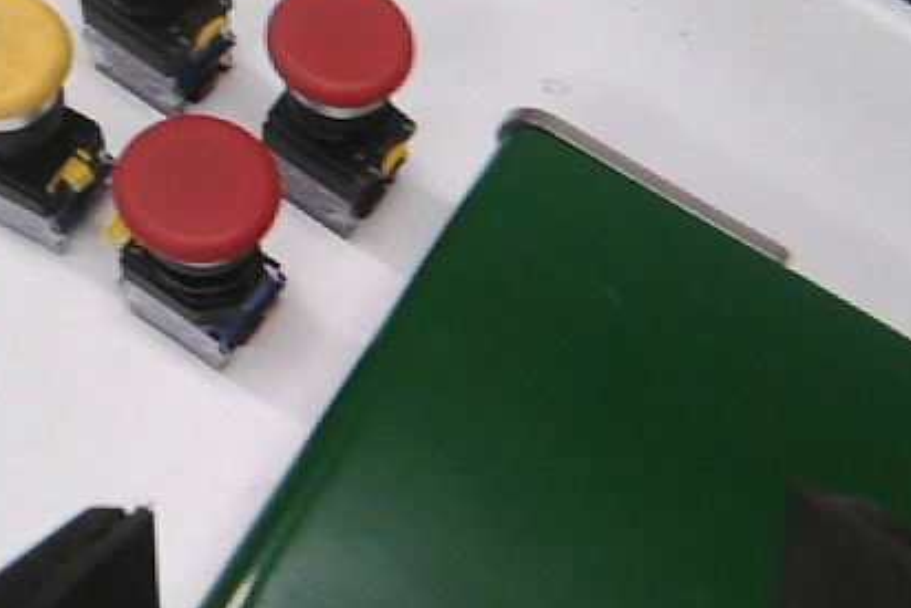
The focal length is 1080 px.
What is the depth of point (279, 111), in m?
0.30
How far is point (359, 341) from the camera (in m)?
0.32
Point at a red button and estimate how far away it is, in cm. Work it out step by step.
Pixel: (341, 38)
Opposite edges: (268, 43), (412, 43)
Apparent span = 412 - 268 = 144 px
Real span ≈ 3.6 cm
Depth = focal length · real span / apparent span = 1080 · 3.6 / 144 = 27.0 cm
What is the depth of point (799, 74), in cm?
39.2
